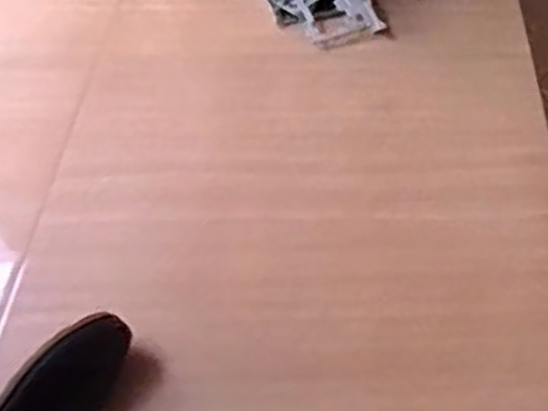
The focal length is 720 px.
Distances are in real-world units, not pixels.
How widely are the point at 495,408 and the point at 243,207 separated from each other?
0.502 m

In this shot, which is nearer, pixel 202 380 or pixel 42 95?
pixel 202 380

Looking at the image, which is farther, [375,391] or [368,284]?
[368,284]

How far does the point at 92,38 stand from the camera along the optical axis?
4.911 feet

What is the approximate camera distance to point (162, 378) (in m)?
0.990

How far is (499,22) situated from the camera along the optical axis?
4.562ft

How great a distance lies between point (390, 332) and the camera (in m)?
1.004

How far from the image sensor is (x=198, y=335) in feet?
3.443

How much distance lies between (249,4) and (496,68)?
0.527m

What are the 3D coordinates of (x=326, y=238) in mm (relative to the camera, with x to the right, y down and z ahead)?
(85, 51, 1117)

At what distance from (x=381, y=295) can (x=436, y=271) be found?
9.1 cm

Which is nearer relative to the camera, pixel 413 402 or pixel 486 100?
pixel 413 402

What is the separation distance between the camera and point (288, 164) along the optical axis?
1225mm

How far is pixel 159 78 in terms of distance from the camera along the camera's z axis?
1.422 meters

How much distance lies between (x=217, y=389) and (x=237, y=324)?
102 mm

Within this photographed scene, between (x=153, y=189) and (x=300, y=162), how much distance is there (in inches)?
9.30

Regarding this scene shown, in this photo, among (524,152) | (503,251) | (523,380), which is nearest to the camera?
(523,380)

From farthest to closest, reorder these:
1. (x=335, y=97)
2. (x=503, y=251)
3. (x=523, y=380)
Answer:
1. (x=335, y=97)
2. (x=503, y=251)
3. (x=523, y=380)

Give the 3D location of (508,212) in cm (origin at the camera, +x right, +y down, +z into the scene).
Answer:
(37.0, 1.2, 109.2)

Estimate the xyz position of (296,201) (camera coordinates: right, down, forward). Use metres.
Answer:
(0.041, -0.007, 1.169)

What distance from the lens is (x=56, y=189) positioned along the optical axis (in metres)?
1.227

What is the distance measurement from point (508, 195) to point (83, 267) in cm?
65.0

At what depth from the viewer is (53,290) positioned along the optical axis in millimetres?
1110
